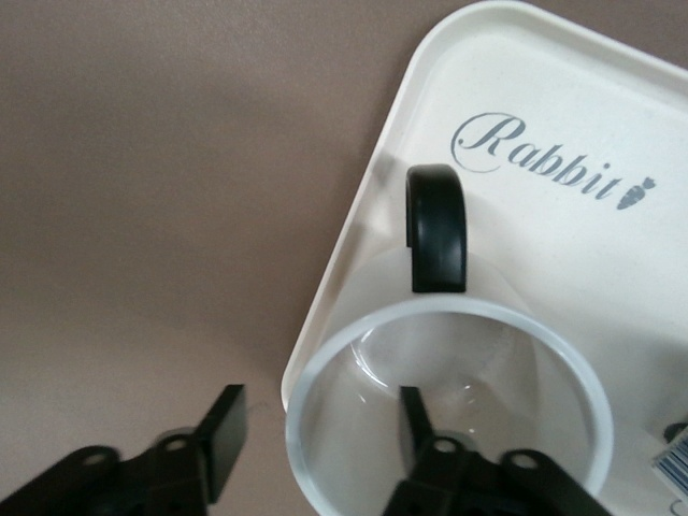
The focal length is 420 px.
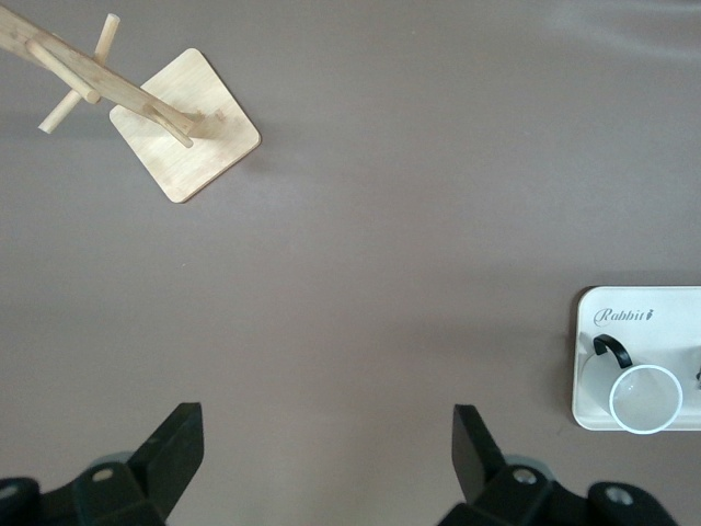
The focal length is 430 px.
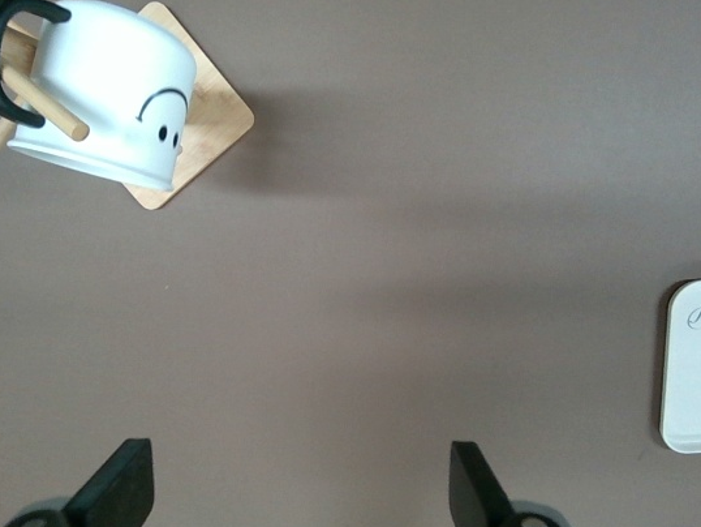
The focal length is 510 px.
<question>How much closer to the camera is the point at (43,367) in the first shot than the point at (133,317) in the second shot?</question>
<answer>40.3 cm</answer>
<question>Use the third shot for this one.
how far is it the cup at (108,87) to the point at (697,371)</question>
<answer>68.9 cm</answer>
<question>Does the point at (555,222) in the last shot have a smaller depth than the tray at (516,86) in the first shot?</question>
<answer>no</answer>
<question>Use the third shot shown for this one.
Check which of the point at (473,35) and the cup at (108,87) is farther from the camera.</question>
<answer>the point at (473,35)</answer>
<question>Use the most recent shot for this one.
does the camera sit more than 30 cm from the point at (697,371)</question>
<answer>yes</answer>
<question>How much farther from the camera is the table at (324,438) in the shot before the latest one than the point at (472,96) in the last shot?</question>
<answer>9.6 cm</answer>
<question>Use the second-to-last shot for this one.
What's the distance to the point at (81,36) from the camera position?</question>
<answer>59.8 cm</answer>
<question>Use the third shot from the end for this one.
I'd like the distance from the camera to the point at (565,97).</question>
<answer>16.6 cm</answer>
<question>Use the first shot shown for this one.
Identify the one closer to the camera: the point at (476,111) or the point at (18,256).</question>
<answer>the point at (476,111)</answer>
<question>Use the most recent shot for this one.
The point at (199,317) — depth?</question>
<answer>59.1 cm</answer>
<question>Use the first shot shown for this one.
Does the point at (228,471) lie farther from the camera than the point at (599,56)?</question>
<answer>no</answer>
